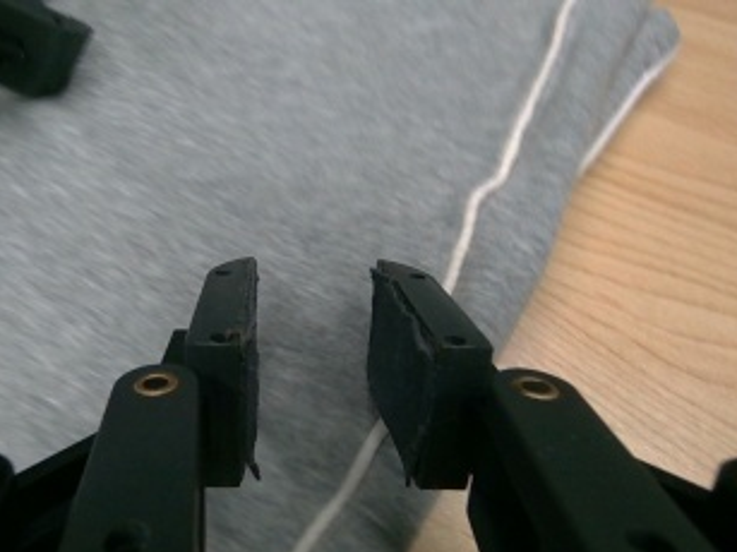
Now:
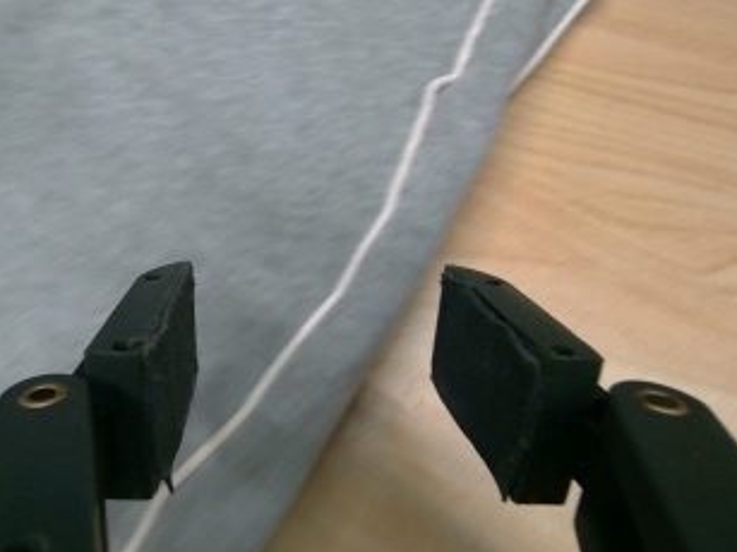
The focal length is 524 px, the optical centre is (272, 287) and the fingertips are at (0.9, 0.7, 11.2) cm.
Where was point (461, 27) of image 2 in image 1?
[508, 113]
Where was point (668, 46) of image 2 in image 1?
out of view
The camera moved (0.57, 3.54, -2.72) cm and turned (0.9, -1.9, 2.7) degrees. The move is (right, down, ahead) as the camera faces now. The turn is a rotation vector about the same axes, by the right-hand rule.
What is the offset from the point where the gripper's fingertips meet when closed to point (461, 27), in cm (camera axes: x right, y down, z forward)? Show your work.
Same point in image 1: (508, 113)
Lens distortion: small
Without the rotation = (508, 113) rotated by (-0.9, 1.9, -2.7) degrees = (519, 108)
Parallax in y = 108 - 27 = 81 px
Pixels from centre = 108 - 287 = -179 px
Depth = (focal length * move down - pixels from centre * move ahead) / parallax = (524 * 3.54 - (-179) * (-2.72)) / 81 = (1854.96 - 486.88) / 81 = 1368.08 / 81 = 16.9 cm
Right of the camera = (x - centre x) * depth / focal length = (461 - 272) * 16.9 / 524 = 6.1 cm
Down from the camera = (y - centre y) * depth / focal length = (27 - 287) * 16.9 / 524 = -8.4 cm
Offset = (right, down, depth) - fingertips = (6.1, -8.4, 16.9) - (0.9, 0.7, 11.2) = (5.2, -9.1, 5.7) cm
If I closed now, would that point be between the fingertips? no
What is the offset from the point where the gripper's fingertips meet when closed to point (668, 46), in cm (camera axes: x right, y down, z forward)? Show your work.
Same point in image 1: out of view, so can't triangulate
Depth by eye ≈ 17.4 cm
Right of the camera ≈ 13.3 cm
Down from the camera ≈ -8.1 cm
Offset = (right, down, depth) - fingertips = (13.3, -8.1, 17.4) - (0.9, 0.7, 11.2) = (12.4, -8.8, 6.2) cm
If I closed now, would that point be between the fingertips? no
